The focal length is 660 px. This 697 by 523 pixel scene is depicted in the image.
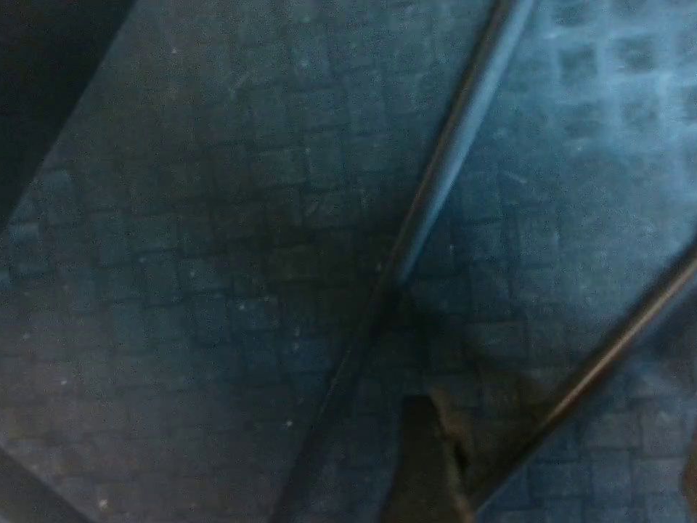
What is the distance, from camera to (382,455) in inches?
6.16

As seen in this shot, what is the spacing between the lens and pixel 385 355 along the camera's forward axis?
152mm

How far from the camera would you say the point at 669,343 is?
14.1cm

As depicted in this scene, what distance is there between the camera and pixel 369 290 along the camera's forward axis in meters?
0.149

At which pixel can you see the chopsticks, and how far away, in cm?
[424, 197], 14.4 cm

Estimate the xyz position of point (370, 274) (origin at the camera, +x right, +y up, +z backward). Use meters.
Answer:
(0.005, -0.003, -0.149)

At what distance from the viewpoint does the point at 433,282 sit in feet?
0.485

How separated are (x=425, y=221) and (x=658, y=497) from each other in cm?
7.9

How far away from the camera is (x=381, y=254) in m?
0.147

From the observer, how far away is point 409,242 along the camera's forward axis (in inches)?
5.75

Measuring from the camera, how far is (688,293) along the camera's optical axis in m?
0.138

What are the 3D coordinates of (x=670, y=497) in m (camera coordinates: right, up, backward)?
(0.070, -0.052, -0.146)
